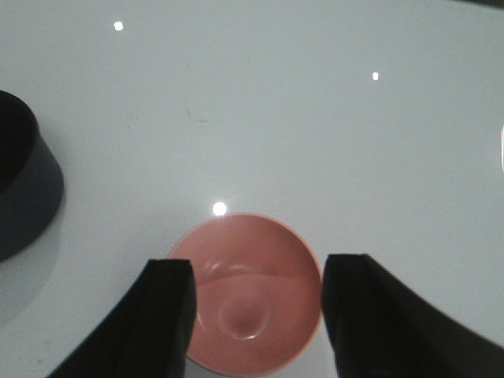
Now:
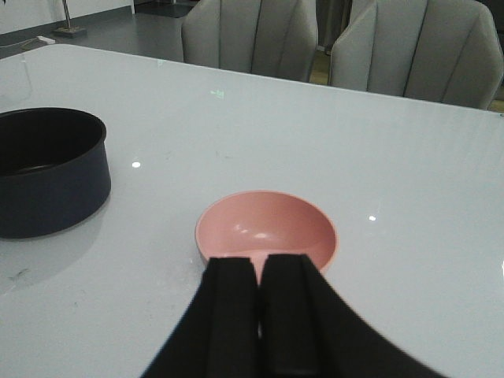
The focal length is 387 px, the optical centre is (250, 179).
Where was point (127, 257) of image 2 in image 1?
[91, 290]
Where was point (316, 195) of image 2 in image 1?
[307, 177]
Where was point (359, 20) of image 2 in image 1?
out of view
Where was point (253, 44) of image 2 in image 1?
out of view
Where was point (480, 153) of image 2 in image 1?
out of view
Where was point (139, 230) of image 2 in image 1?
[102, 248]
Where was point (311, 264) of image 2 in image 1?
on the gripper
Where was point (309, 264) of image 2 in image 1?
on the gripper
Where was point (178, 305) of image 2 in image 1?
hidden
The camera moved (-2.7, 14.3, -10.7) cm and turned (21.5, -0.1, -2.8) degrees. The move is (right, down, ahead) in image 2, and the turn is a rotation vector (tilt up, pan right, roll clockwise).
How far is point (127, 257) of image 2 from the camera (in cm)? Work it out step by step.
In image 1: (91, 290)
Lens distortion: small
Corrected for the turn = (91, 290) rotated by (-21.5, 0.1, 2.8) degrees = (49, 465)
Disparity in y = 465 - 257 = 208 px
Pixels from centre = 465 - 179 = 286 px
Depth = (focal length * move down - pixels from centre * move ahead) / disparity = (387 * 14.3 - 286 * (-10.7)) / 208 = (5534.1 - (-3060.2)) / 208 = 8594.3 / 208 = 41.3 cm
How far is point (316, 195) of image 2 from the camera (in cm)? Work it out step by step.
In image 1: (307, 177)
Lens distortion: small
Corrected for the turn = (307, 177) rotated by (-21.5, 0.1, 2.8) degrees = (308, 332)
Disparity in y = 332 - 195 = 137 px
Pixels from centre = 332 - 179 = 153 px
Depth = (focal length * move down - pixels from centre * move ahead) / disparity = (387 * 14.3 - 153 * (-10.7)) / 137 = (5534.1 - (-1637.1)) / 137 = 7171.2 / 137 = 52.3 cm
